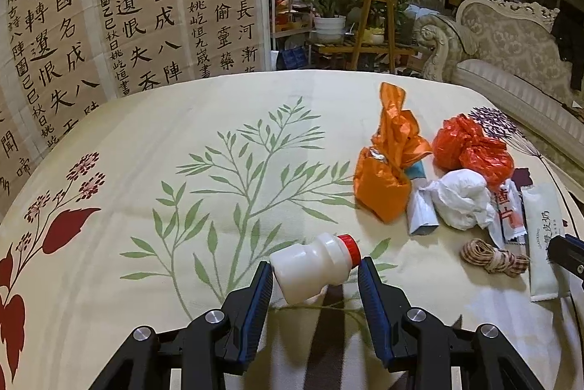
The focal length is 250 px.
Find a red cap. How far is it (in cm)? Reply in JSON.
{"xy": [349, 241], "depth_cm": 11.6}
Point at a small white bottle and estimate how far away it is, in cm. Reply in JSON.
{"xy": [303, 269], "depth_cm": 10.6}
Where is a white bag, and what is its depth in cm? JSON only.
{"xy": [461, 197], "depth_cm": 14.6}
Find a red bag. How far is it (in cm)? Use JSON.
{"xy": [461, 144], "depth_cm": 17.9}
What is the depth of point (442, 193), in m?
0.155
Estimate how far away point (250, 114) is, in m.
0.269
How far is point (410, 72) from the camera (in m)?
1.328
